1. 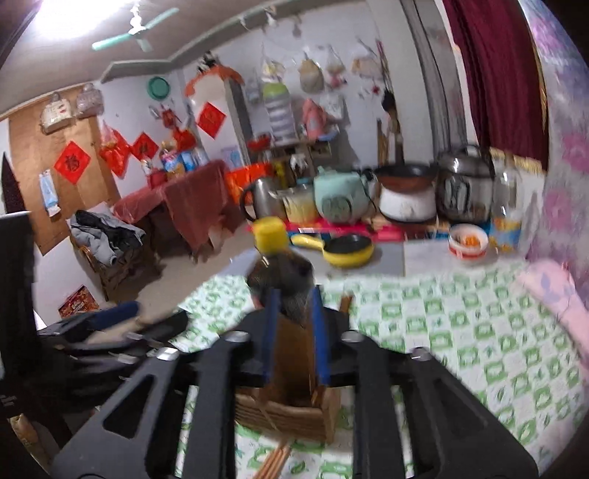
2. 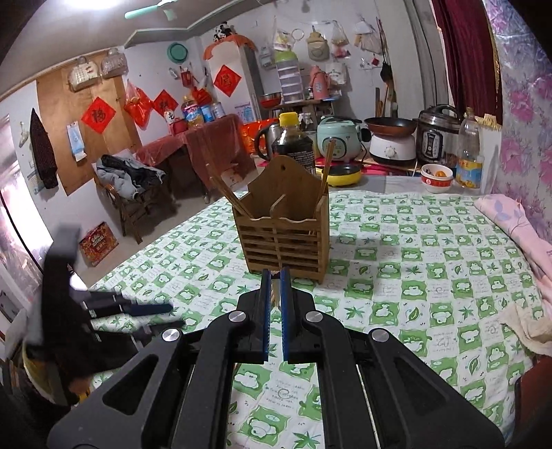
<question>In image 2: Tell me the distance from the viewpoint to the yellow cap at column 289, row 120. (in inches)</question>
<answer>13.1 in.</answer>
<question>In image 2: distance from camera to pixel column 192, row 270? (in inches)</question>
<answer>16.4 in.</answer>
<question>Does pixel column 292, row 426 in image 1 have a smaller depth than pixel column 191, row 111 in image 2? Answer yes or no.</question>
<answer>Yes.</answer>
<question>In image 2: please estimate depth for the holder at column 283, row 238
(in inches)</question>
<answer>12.8 in.</answer>
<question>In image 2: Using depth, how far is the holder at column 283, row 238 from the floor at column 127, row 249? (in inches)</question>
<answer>78.3 in.</answer>
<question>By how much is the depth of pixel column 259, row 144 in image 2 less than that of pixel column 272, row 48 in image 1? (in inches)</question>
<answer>24.2 in.</answer>
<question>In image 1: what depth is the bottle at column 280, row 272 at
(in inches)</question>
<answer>8.8 in.</answer>
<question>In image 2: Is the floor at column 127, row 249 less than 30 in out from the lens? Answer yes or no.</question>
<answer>No.</answer>
